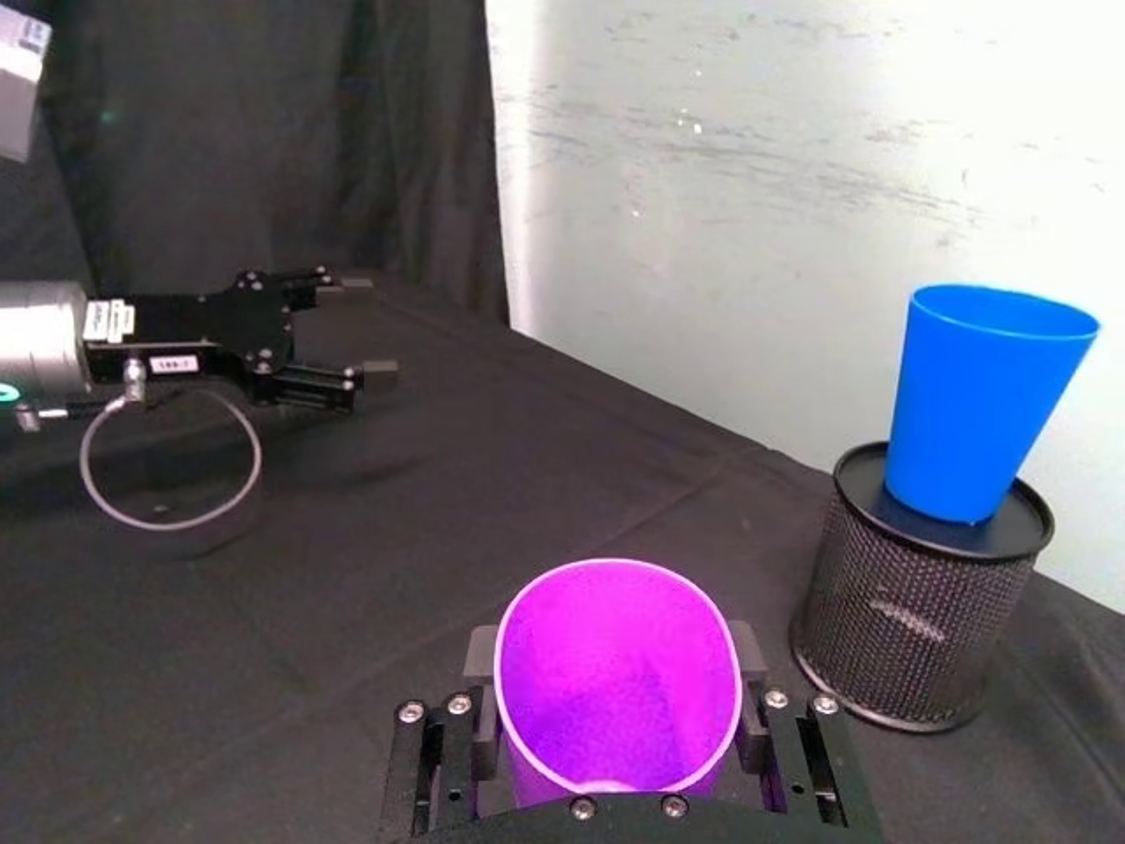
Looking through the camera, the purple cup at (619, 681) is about 17.2 centimetres away.
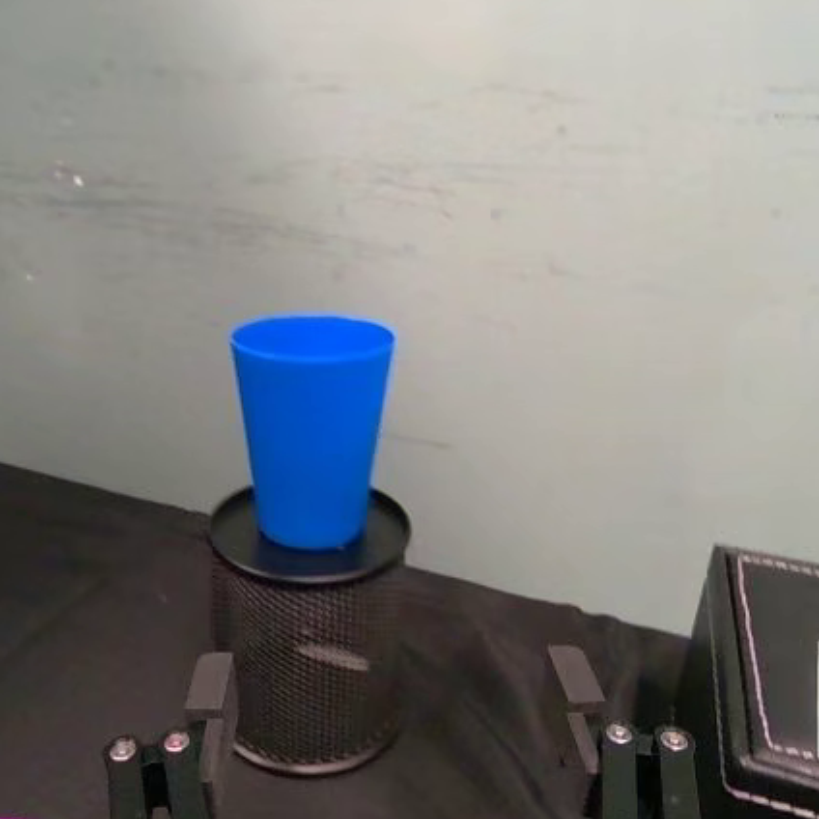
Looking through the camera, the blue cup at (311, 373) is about 26.0 centimetres away.
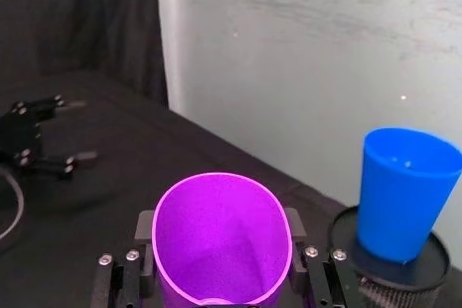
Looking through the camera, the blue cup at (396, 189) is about 24.9 centimetres away.
